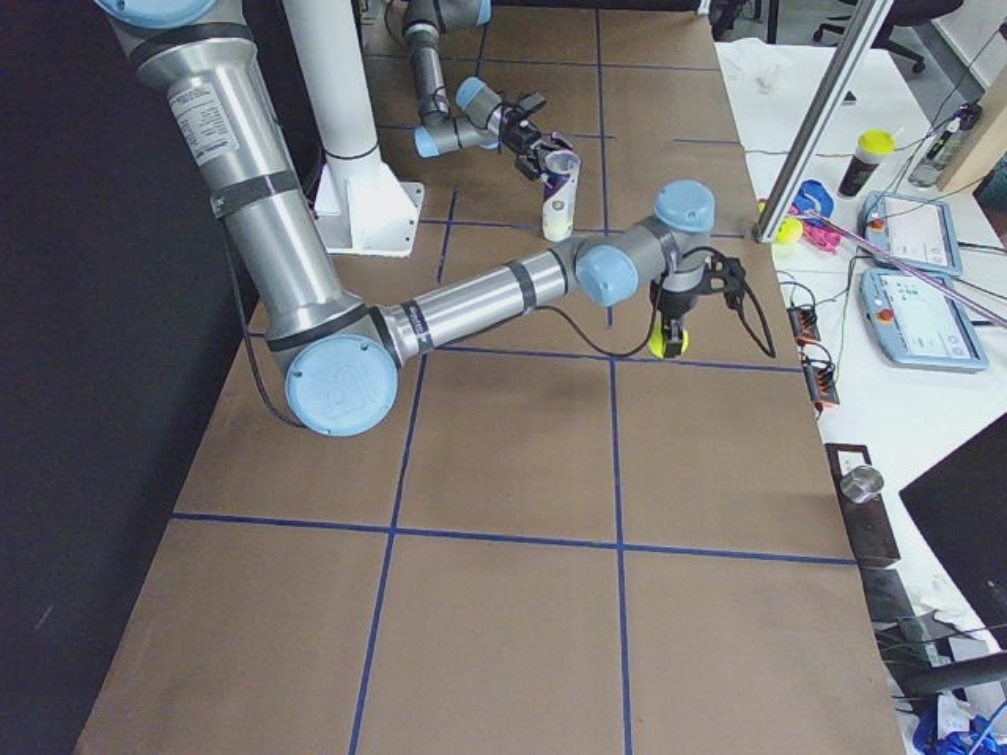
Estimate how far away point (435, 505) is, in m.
1.05
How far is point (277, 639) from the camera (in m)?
0.92
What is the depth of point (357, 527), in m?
1.02
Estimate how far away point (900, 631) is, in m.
1.01
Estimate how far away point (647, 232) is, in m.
0.76
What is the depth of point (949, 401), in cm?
129.9
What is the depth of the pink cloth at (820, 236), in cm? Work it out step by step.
Real size ≈ 10.9 cm
Edges: (802, 227), (839, 245)
Apparent size = √((839 − 802)² + (245 − 227)²) = 41 px
Focal length ≈ 580 px
Depth = focal length × real size / apparent size = 580 × 10.9 / 41 = 154.2 cm
